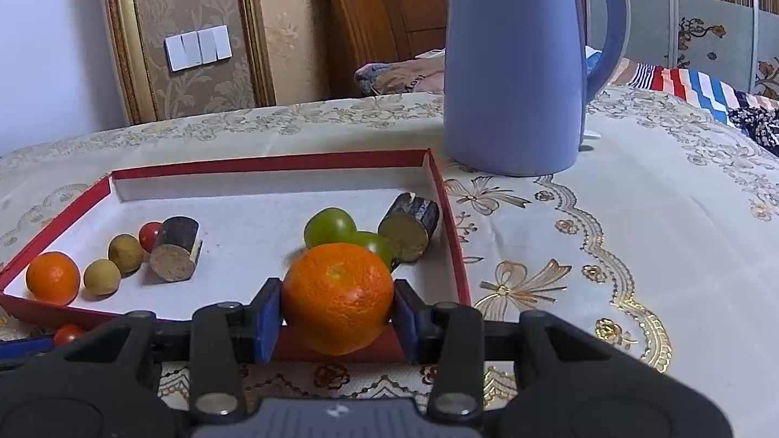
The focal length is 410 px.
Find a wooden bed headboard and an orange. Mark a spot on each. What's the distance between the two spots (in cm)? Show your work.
Wooden bed headboard: at (388, 6), depth ≈ 126.8 cm
Orange: at (337, 294), depth ≈ 12.4 cm
Difference across the image ≈ 66.8 cm
Depth difference = 126.8 − 12.4 = 114.4 cm
Total distance = √(difference across the image² + depth difference²) = √(66.8² + 114.4²) = 132.5 cm
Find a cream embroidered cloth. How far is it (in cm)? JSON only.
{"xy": [655, 245], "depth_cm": 22.9}
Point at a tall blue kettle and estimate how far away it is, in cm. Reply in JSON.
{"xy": [518, 84], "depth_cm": 32.9}
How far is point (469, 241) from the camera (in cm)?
27.4
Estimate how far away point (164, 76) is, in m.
0.942
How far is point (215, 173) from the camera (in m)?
0.366
